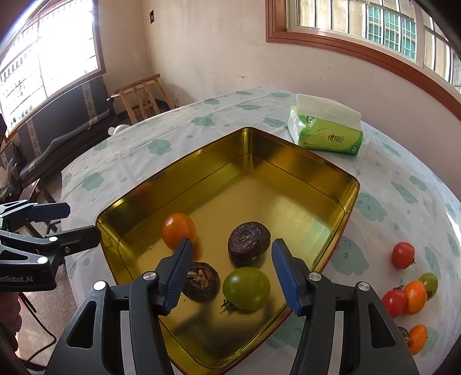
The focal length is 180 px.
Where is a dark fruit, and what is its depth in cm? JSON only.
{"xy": [248, 241], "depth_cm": 14.6}
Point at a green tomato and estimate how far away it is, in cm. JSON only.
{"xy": [245, 287], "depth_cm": 11.6}
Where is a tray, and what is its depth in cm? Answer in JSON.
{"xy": [250, 175], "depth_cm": 24.3}
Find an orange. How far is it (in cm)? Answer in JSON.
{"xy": [178, 226], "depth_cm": 15.6}
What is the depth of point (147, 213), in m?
0.194
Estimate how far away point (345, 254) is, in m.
0.156
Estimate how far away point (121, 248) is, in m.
0.170
